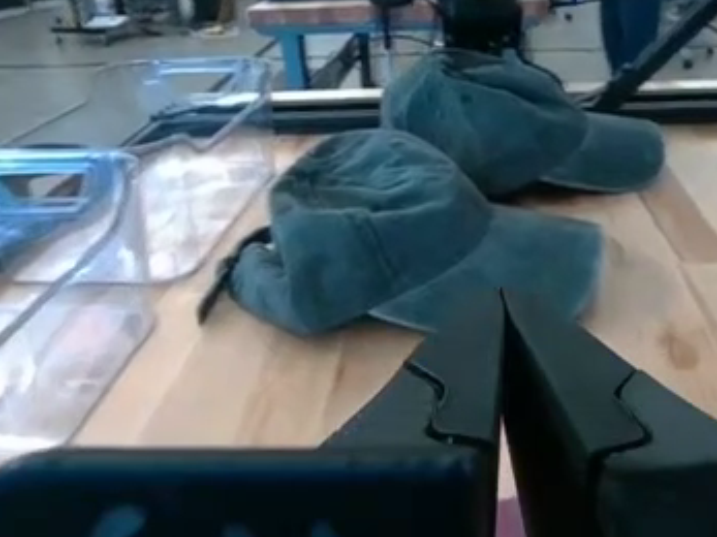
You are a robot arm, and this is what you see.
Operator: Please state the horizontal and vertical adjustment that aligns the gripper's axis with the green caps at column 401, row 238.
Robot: The sideways and vertical offset from the gripper's axis to the green caps at column 401, row 238 is 4.0 centimeters left and 10.4 centimeters down.
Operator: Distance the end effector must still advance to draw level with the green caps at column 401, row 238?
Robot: 28.0 centimeters more.
